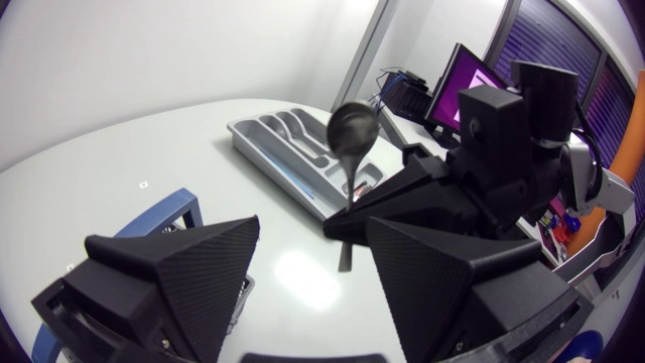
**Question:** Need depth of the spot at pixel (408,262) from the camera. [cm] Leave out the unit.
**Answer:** 6.6

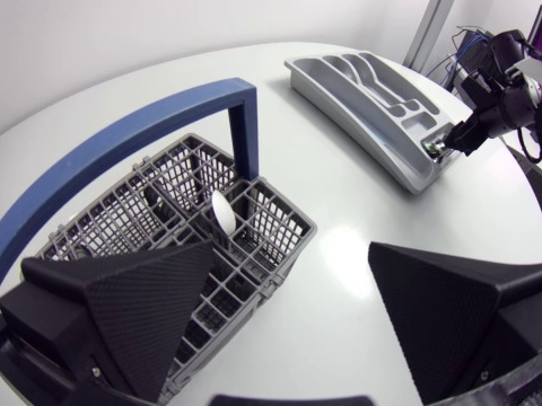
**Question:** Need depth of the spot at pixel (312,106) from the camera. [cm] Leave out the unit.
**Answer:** 46.8

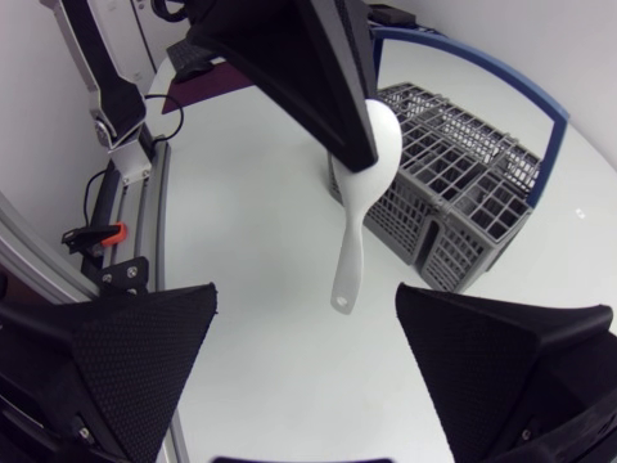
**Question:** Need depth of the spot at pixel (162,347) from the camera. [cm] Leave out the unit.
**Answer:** 6.5

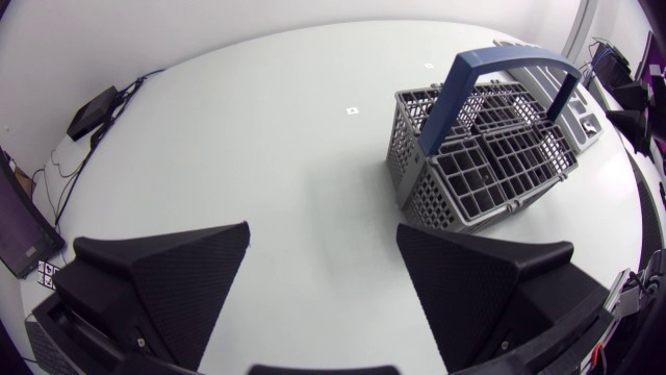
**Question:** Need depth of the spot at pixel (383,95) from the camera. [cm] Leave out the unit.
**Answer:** 39.6

